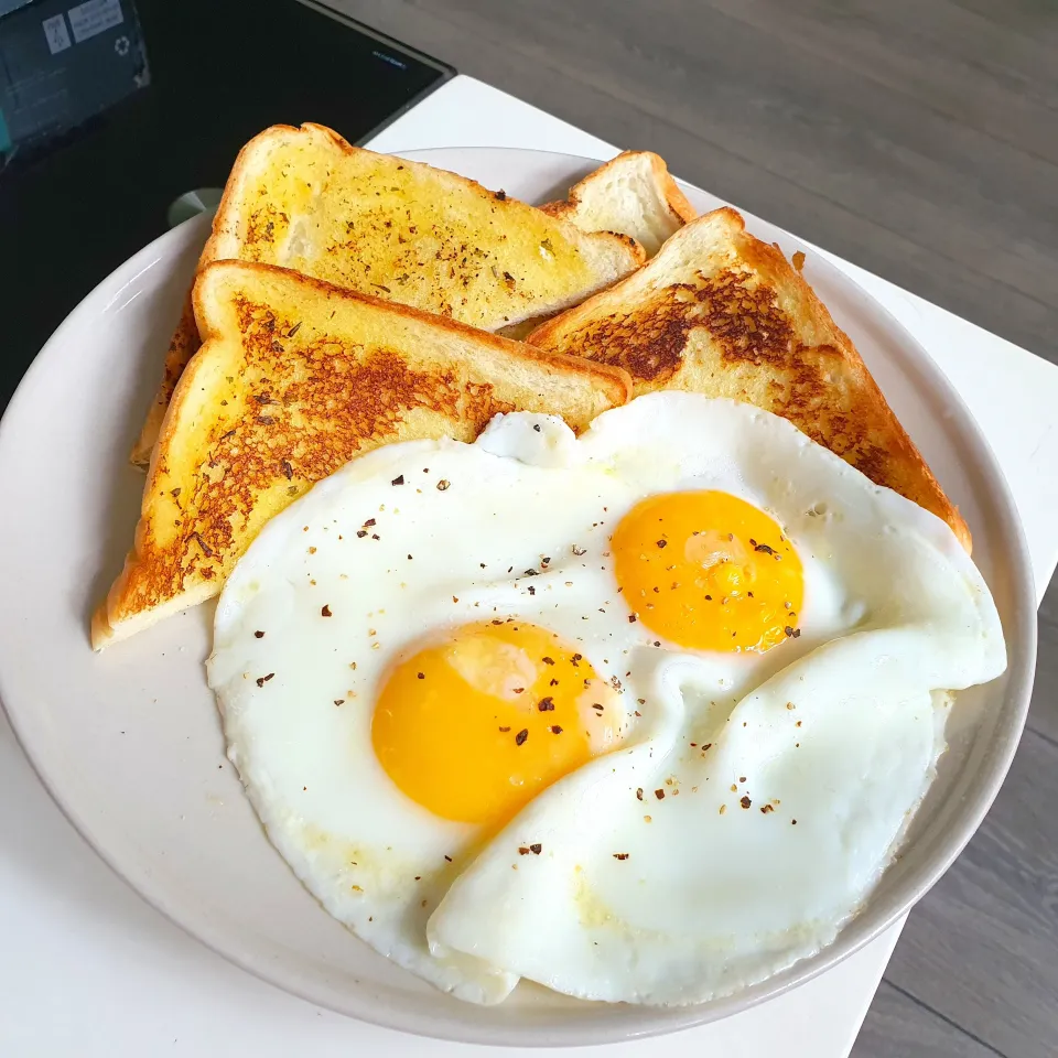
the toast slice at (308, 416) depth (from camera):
32.5 cm
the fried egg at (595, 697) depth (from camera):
30.1 cm
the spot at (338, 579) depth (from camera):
31.0 cm
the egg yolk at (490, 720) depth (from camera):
29.5 cm
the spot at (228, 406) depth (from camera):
32.2 cm
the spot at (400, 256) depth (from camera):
35.3 cm
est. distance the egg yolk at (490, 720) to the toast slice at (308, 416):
8.1 cm
